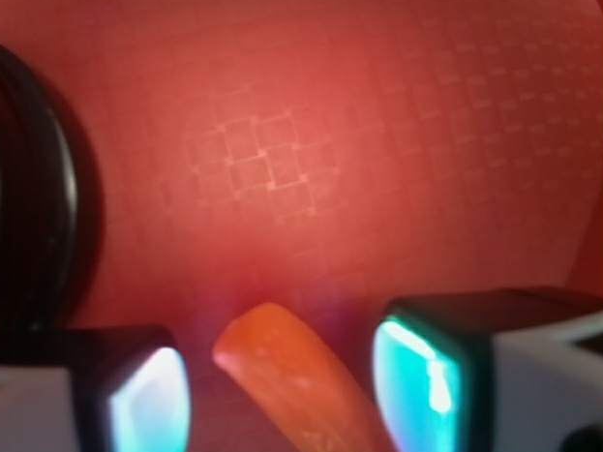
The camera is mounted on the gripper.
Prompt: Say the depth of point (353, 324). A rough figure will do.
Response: 8 centimeters

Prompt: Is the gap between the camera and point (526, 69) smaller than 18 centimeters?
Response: yes

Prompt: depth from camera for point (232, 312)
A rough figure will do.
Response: 8 centimeters

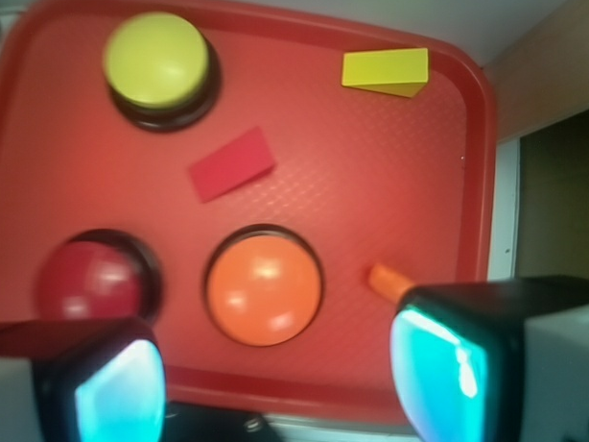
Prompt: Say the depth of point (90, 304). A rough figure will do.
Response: 19 centimeters

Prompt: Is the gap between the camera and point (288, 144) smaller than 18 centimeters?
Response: no

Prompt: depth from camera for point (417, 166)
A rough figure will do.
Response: 26 centimeters

